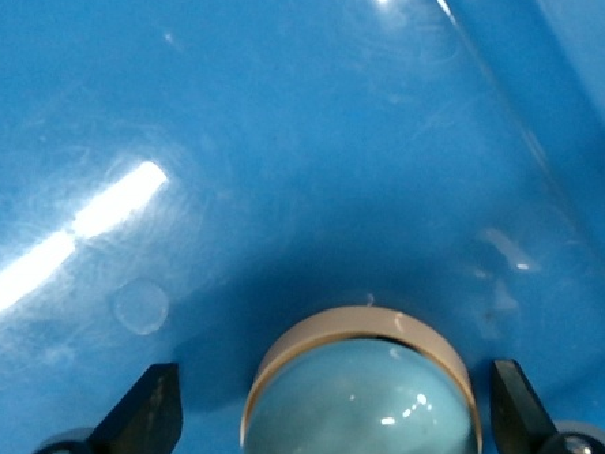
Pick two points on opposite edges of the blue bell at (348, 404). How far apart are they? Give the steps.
Physical size ≈ 6.0 cm
Endpoints: (245, 404), (474, 404)
Size in the image = 474 - 245 = 229 px
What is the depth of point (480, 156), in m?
0.14
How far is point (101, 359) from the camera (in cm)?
14.8
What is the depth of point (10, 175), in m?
0.14
